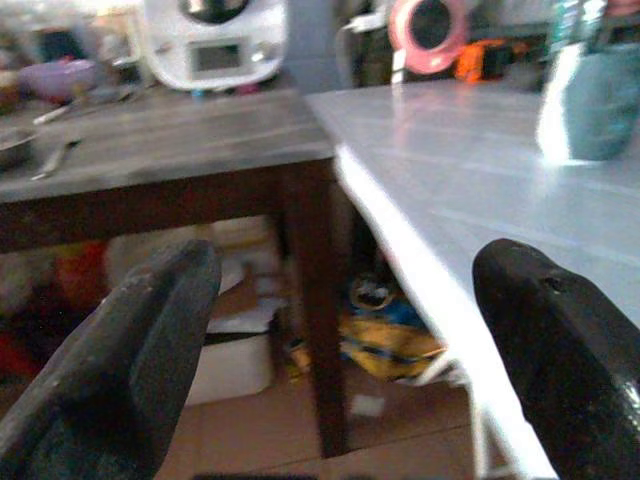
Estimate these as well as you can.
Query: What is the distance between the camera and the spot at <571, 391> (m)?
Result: 0.064 metres
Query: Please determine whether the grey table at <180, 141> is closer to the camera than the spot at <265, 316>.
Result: yes
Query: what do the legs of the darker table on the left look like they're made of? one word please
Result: wood
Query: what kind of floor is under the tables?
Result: it's a brownish tiled floor.
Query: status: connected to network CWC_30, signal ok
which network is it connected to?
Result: it's on CWC_30
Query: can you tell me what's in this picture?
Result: two black gripper fingers are in front of a couple of tables with assorted things on top, and there's a white container and a yellow and blue item stored underneath.
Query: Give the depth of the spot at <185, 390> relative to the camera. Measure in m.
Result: 0.079 metres
